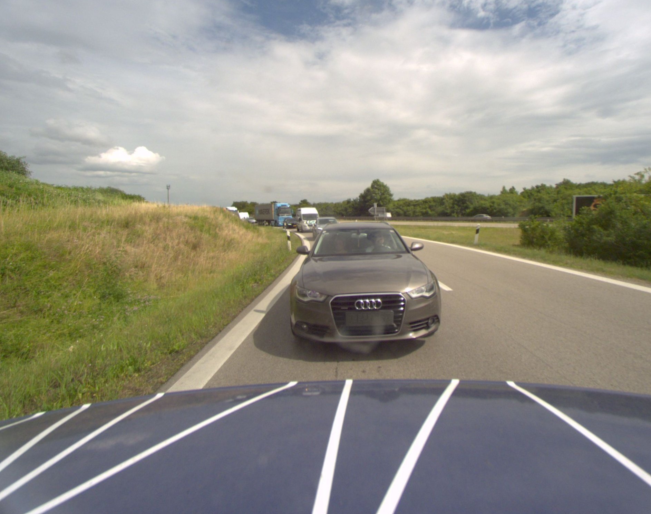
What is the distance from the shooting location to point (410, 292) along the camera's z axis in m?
3.54

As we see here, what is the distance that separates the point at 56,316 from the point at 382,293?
5881 millimetres

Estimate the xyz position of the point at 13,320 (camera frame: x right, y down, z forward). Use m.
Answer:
(-5.19, 1.01, 5.86)

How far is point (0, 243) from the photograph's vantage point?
7558 millimetres

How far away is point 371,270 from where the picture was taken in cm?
440

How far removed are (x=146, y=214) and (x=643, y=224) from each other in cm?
2205

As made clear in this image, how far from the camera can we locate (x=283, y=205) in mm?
51896

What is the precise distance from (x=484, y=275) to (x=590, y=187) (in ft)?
220

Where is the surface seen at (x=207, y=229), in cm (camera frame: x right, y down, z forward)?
(-640, -157, 1783)

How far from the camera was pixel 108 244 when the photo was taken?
10156 mm

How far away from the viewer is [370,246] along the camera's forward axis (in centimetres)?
674

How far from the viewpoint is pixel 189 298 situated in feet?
25.7

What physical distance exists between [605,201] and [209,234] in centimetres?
2030

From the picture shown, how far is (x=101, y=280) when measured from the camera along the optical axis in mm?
8185

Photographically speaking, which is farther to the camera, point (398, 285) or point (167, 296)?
point (167, 296)

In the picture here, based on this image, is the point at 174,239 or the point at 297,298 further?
the point at 174,239

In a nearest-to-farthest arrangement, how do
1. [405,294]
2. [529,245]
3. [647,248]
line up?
[405,294] → [647,248] → [529,245]

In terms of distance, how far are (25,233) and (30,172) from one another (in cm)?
7872

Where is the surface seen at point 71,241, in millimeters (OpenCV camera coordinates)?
(-6642, -474, 8879)

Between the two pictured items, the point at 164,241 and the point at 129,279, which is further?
the point at 164,241

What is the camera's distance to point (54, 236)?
31.7ft

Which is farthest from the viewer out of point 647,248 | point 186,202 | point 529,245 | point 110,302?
point 186,202

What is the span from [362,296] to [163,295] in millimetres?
7344
